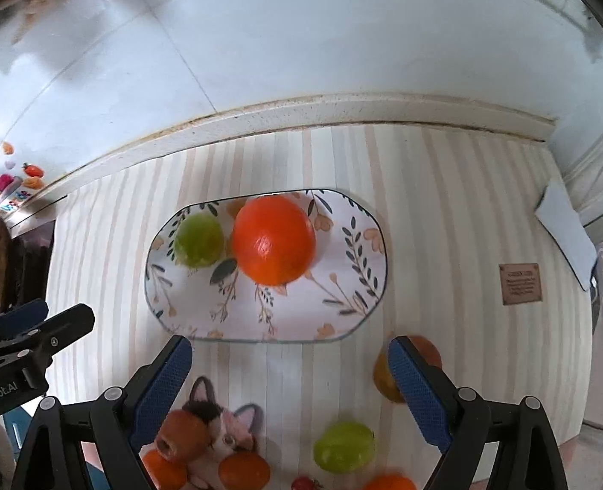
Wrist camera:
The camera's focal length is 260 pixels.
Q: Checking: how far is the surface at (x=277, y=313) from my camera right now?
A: 264 millimeters.
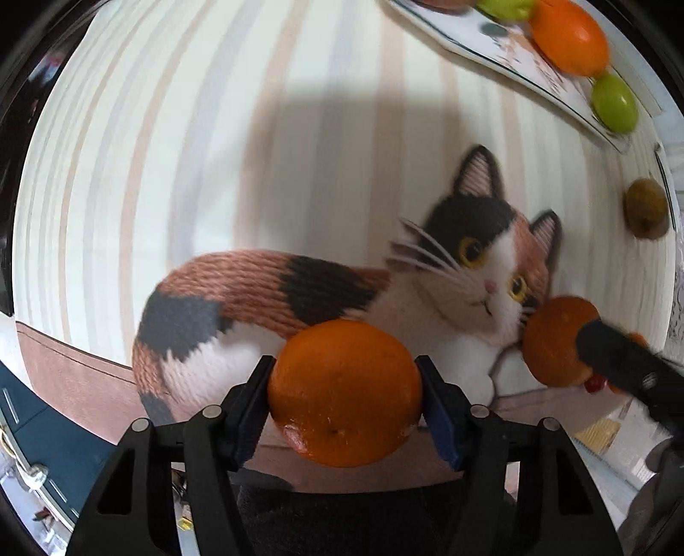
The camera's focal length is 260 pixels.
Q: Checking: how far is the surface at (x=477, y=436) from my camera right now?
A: 63 millimeters.
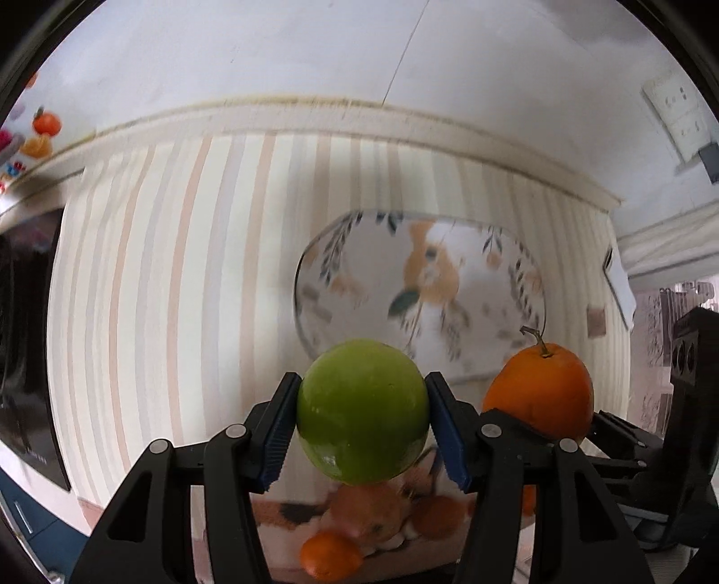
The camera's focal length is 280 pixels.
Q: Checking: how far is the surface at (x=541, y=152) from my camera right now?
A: 292 millimeters.
